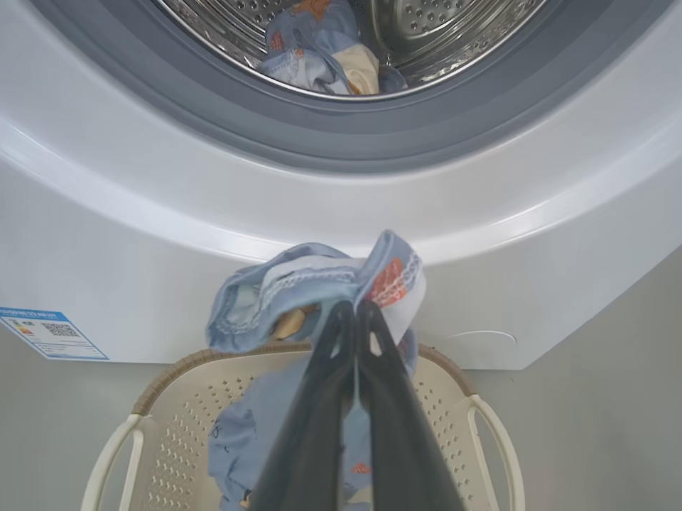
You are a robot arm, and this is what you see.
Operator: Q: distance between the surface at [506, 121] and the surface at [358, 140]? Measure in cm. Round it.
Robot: 9cm
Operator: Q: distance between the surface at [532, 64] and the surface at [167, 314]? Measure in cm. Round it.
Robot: 33cm
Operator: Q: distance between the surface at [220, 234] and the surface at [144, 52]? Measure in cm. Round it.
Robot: 12cm
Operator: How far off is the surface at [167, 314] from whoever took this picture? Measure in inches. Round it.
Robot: 13in
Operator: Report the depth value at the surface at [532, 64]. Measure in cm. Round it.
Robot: 18cm
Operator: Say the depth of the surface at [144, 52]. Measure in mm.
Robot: 172mm
